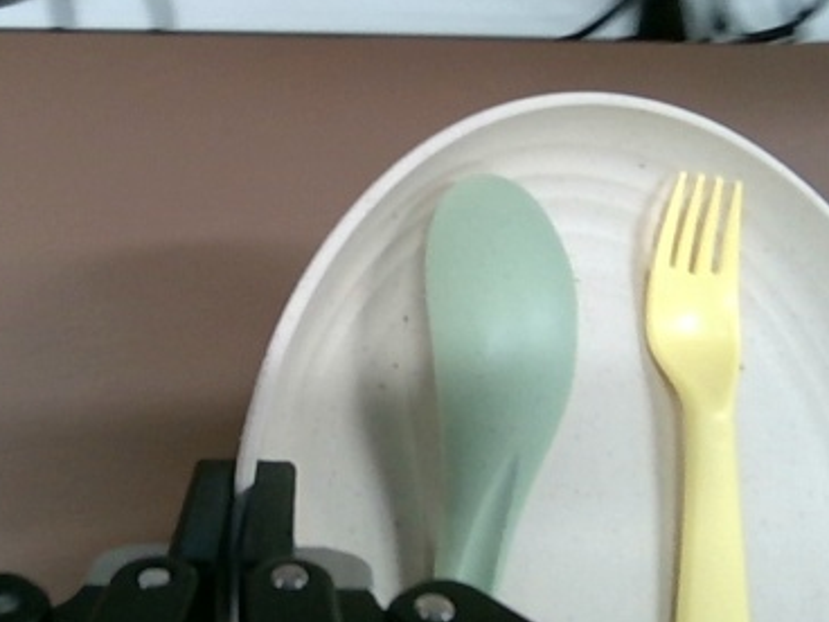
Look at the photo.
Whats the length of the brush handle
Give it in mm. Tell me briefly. This photo doesn't show any brush handle.
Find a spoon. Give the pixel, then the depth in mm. column 498, row 343, 172mm
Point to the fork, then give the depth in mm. column 701, row 411, 188mm
